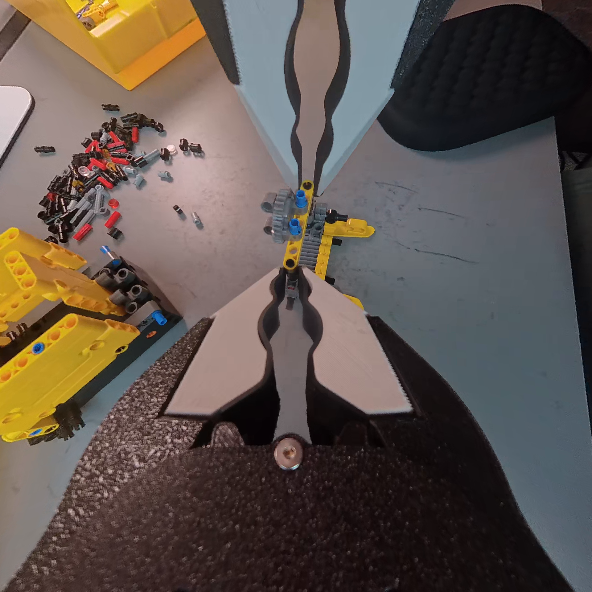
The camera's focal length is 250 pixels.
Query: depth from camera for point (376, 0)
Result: 3.1 inches.
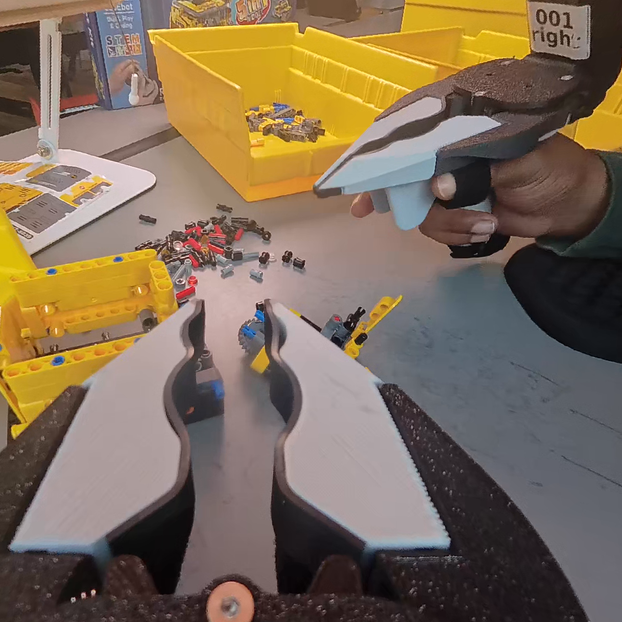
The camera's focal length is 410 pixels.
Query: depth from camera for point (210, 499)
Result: 7.2 inches.
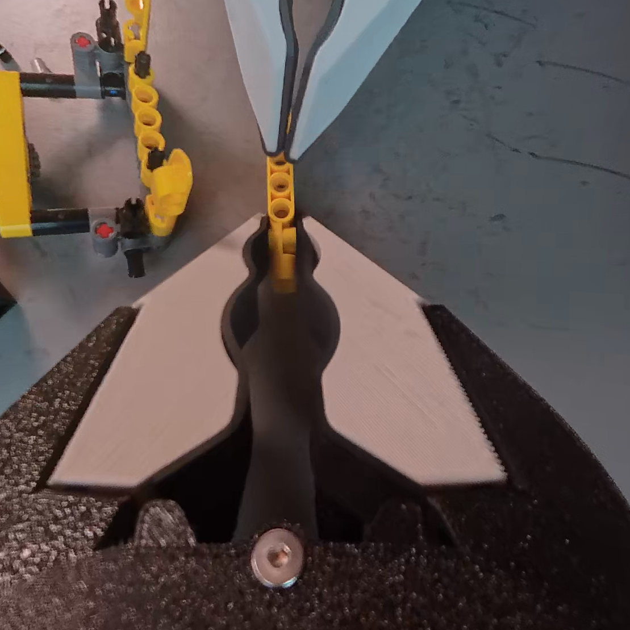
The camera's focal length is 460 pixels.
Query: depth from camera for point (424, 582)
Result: 2.1 inches.
